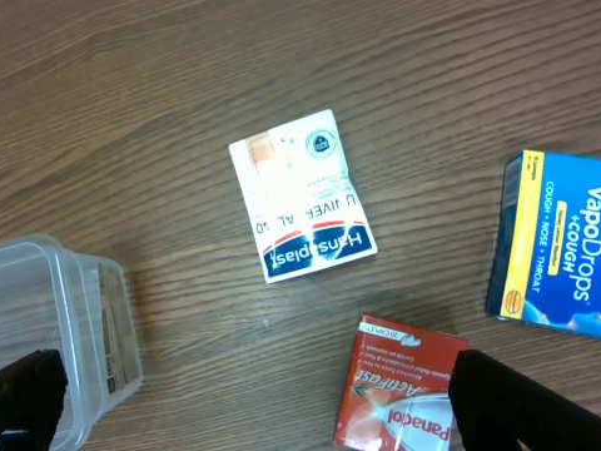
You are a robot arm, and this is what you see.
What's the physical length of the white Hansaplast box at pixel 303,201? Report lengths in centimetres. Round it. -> 11
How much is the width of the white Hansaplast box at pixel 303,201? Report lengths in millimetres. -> 75
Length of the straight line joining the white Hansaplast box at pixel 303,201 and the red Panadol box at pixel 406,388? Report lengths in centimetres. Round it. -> 14
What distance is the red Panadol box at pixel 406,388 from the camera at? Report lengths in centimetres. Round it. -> 26
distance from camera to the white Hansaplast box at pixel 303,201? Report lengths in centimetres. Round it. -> 28
